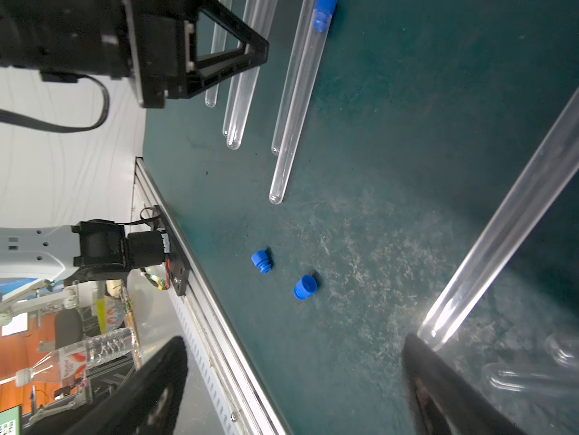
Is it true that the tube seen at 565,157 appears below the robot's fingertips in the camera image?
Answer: no
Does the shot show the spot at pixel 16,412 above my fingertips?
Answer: no
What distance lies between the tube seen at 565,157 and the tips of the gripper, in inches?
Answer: 5.6 inches
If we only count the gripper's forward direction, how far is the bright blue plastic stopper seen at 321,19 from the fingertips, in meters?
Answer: 0.177 meters
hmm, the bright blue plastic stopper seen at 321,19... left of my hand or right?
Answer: right
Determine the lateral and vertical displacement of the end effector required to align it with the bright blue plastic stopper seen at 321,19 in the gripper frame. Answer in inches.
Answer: right: 0.9 inches / up: 5.1 inches
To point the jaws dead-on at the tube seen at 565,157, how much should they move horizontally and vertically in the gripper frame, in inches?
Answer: right: 4.8 inches / up: 2.3 inches
